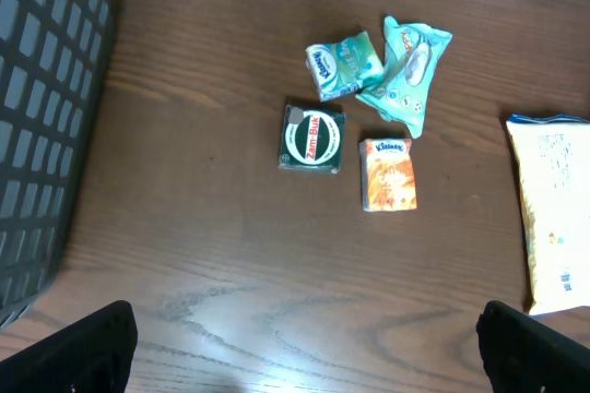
What's the fingertip-to-target distance if the target is the orange pack at (387, 167)?
28.2 cm.
What's the fingertip-to-target distance if the target is the green box at (315, 126)?
28.7 cm.
